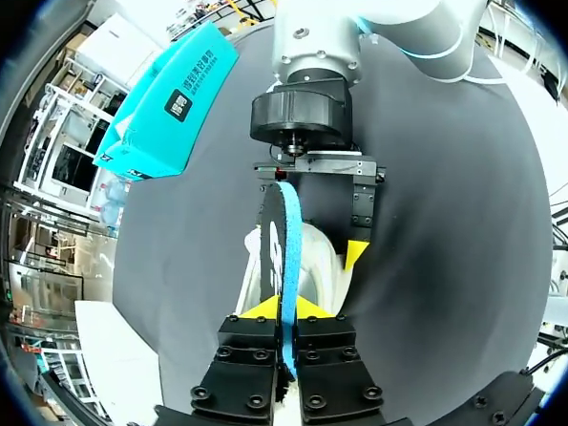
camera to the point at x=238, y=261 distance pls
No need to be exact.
0.27 m
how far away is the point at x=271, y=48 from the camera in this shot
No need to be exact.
0.40 m
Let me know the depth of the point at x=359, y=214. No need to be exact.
0.17 m
